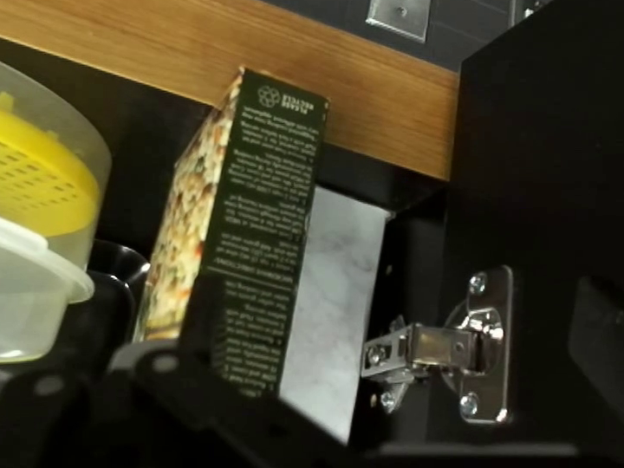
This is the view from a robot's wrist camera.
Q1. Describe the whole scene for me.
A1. The view looks into a dark cabinet with a wood-coloured edge running across the top. A dark green food box with printed directions stands in the middle, next to a pale marbled surface, and clear plastic containers, one with a yellow perforated part, sit at the left. A metal hinge holds a black door on the right, and blurry dark gripper parts cover the bottom edge.

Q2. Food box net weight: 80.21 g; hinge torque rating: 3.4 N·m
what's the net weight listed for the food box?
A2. 80.21 g

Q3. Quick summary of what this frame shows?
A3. A gripper reaches into a dark cabinet holding a green food box and some plastic containers, with a metal hinge on the right.

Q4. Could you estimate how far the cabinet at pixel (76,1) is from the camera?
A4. I'd say 9.8 in.

